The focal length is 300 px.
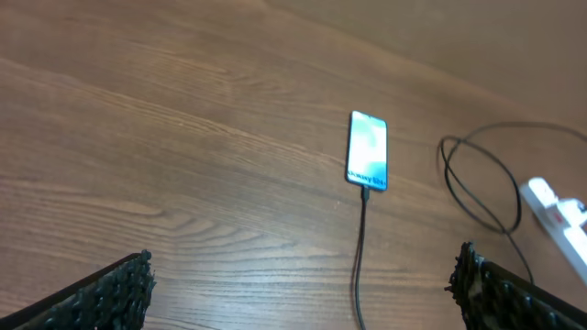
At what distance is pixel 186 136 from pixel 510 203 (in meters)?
0.624

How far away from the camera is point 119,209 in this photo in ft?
1.214

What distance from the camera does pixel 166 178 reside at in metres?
0.407

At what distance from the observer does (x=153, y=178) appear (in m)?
0.402

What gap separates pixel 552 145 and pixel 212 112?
0.829m

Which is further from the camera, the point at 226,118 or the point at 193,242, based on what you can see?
the point at 226,118

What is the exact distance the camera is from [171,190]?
401 mm

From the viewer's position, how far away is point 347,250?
1.428 ft

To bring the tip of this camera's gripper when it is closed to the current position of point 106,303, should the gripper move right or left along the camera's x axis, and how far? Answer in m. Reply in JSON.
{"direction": "left", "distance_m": 0.043}

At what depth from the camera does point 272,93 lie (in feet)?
1.787

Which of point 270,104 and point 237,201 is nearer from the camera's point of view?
point 237,201

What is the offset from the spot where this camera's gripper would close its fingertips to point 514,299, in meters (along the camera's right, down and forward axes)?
(0.053, -0.002, -0.026)

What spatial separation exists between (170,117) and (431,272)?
46.9cm

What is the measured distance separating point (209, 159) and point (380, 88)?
406 millimetres

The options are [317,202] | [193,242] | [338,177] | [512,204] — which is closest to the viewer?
[193,242]

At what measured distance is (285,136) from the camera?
0.505m

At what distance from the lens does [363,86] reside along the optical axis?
24.98 inches

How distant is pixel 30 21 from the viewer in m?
0.467

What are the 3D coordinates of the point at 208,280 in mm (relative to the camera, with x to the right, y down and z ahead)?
(-104, 139, 361)

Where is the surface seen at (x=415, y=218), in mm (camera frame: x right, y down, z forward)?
(203, 89, 501)

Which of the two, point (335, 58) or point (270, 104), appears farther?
point (335, 58)

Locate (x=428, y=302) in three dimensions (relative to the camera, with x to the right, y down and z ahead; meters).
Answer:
(0.197, 0.202, 0.434)

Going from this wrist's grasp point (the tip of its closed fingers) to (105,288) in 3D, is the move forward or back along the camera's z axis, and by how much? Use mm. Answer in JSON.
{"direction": "back", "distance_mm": 25}

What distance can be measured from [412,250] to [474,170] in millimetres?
260

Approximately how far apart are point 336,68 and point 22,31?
538 millimetres

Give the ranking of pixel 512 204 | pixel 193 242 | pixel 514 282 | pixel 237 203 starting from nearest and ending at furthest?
pixel 514 282, pixel 193 242, pixel 237 203, pixel 512 204

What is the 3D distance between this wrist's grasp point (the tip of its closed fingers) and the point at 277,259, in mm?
318
